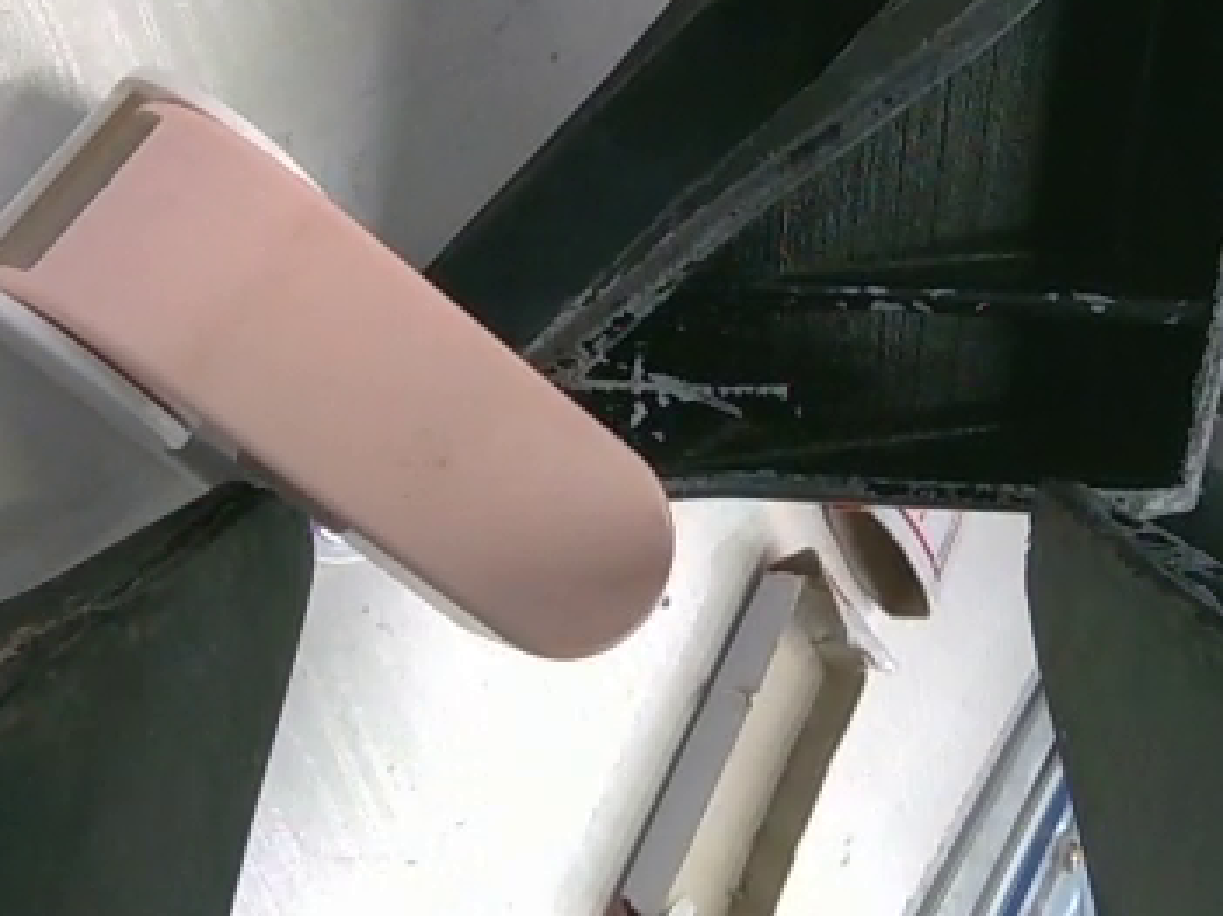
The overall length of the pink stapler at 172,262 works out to 2.6 inches.
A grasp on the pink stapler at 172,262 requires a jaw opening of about 0.8 inches.
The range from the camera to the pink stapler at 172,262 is 4.5 inches.
